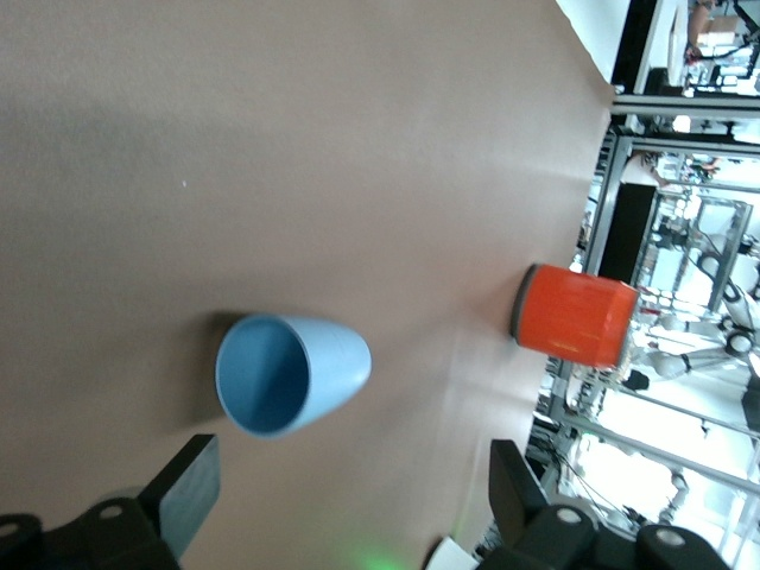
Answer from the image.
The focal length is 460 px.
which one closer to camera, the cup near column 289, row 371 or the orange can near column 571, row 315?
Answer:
The cup
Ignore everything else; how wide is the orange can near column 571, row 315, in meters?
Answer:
Roughly 0.202 m
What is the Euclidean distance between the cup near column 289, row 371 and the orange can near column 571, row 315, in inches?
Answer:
Roughly 25.7 in
